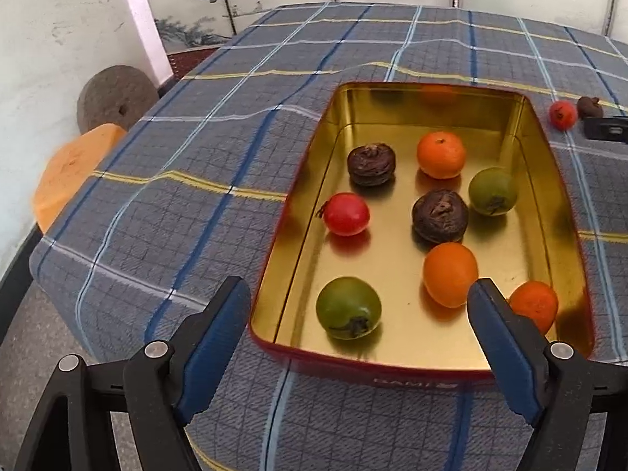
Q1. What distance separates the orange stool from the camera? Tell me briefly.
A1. Around 0.642 m.

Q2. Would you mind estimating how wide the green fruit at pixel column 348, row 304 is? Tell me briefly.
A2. Around 0.034 m, I'd say.

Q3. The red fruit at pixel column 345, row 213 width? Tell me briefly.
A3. Best guess: 0.031 m.

